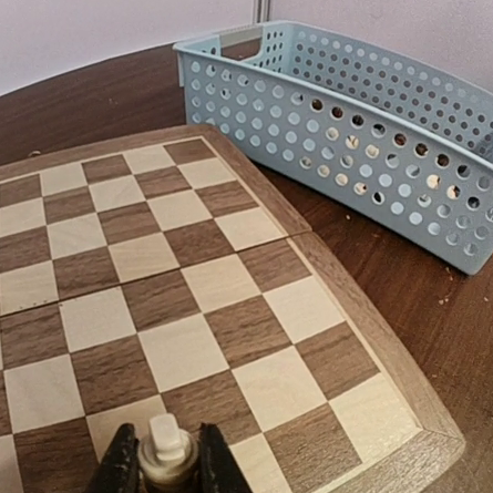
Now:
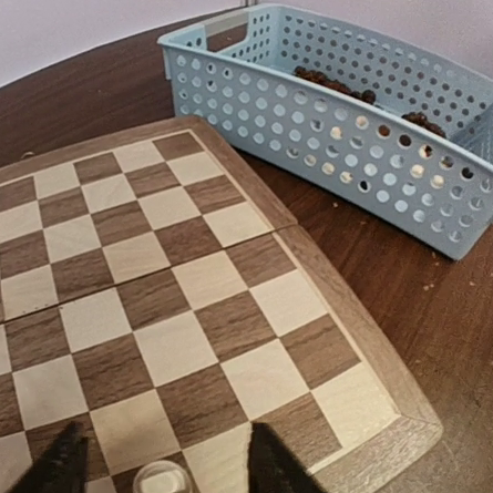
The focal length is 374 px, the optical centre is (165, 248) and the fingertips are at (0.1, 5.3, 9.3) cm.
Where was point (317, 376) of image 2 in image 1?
[335, 386]
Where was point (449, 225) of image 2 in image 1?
[464, 238]
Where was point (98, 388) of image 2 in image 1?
[96, 391]
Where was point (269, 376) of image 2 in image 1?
[284, 384]
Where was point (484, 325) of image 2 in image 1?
out of view
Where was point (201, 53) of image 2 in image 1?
[216, 59]
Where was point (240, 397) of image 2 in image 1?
[253, 406]
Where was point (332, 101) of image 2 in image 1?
[349, 109]
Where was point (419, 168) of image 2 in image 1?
[435, 179]
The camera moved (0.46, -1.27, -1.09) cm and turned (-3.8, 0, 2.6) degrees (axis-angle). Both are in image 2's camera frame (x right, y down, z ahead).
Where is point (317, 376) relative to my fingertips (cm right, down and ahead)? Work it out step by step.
In image 1: (335, 386)
Lens distortion: significant, but it mostly cancels in the depth
Without the rotation = (335, 386) rotated by (3.8, 0, -2.6) degrees = (337, 351)
Parallax in y = 351 - 376 = -25 px
Pixels from centre = 351 - 248 = 103 px
Depth = (focal length * move down - pixels from centre * move ahead) / parallax = (374 * (-1.27) - 103 * (-1.09)) / (-25) = (-474.98 - (-112.27)) / (-25) = -362.71 / (-25) = 14.5 cm
Right of the camera: about 6.5 cm
Down from the camera: about 5.5 cm
Offset = (right, down, depth) - fingertips = (6.5, 5.5, 14.5) - (0.1, 5.3, 9.3) = (6.4, 0.2, 5.2) cm
Is that point where the fingertips would close? no
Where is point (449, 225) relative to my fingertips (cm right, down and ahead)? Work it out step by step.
In image 1: (464, 238)
Lens distortion: significant, but it mostly cancels in the depth
Without the rotation = (464, 238) rotated by (3.8, 0, -2.6) degrees = (464, 199)
Parallax in y = 199 - 225 = -26 px
Pixels from centre = 199 - 248 = -49 px
Depth = (focal length * move down - pixels from centre * move ahead) / parallax = (374 * (-1.27) - (-49) * (-1.09)) / (-26) = (-474.98 - 53.41) / (-26) = -528.39 / (-26) = 20.3 cm
Right of the camera: about 19.3 cm
Down from the camera: about -1.5 cm
Offset = (right, down, depth) - fingertips = (19.3, -1.5, 20.3) - (0.1, 5.3, 9.3) = (19.2, -6.8, 11.0) cm
Is that point where the fingertips would close? no
